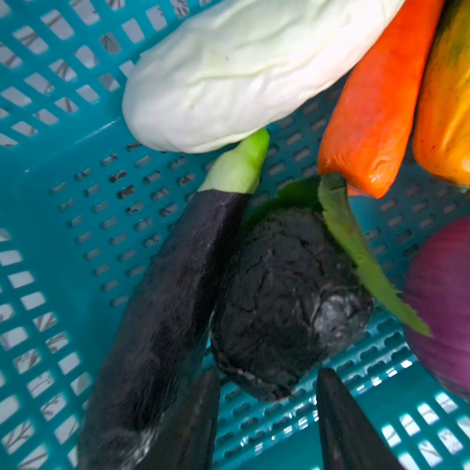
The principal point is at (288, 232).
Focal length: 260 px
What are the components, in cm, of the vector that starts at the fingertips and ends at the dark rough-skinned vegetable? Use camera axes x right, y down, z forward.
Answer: [0.5, -3.1, -0.3]
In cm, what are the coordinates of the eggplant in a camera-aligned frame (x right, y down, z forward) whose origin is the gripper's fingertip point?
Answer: [-3.7, -3.0, 0.3]
